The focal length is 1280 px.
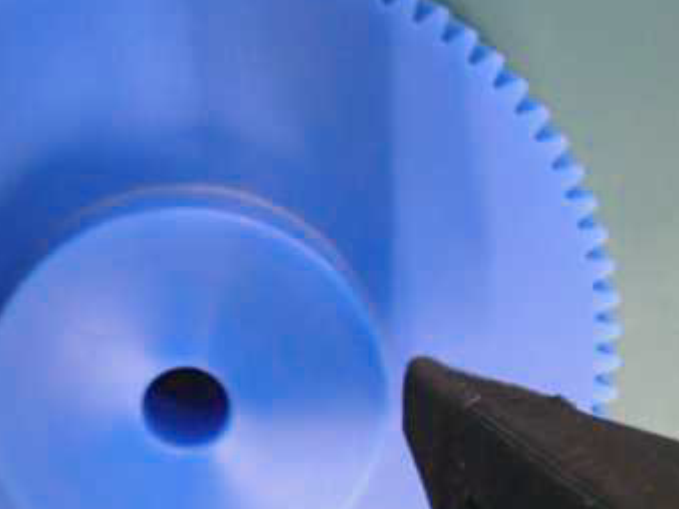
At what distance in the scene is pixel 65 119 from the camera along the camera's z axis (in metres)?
0.175

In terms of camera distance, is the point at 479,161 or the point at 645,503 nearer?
the point at 645,503

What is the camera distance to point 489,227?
0.607ft

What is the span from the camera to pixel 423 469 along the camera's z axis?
0.521ft

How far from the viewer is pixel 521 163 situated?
18.3cm

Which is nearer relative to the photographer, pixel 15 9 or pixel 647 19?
pixel 15 9

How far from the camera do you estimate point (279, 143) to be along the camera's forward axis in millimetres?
177

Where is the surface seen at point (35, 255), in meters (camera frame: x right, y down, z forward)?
(-0.042, 0.000, 0.174)

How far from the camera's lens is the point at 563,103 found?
199 mm

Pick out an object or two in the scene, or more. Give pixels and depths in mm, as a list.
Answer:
- small gear (183, 375): 187 mm

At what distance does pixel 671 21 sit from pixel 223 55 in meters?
0.070

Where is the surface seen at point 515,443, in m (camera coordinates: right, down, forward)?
(0.017, 0.018, 0.123)

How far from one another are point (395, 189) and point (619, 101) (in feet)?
0.137

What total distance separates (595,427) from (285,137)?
6.8 centimetres

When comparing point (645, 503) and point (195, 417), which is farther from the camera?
point (195, 417)

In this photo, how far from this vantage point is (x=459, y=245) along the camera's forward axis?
185mm

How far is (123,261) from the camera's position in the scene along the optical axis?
171 millimetres

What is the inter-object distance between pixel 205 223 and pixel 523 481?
0.066m
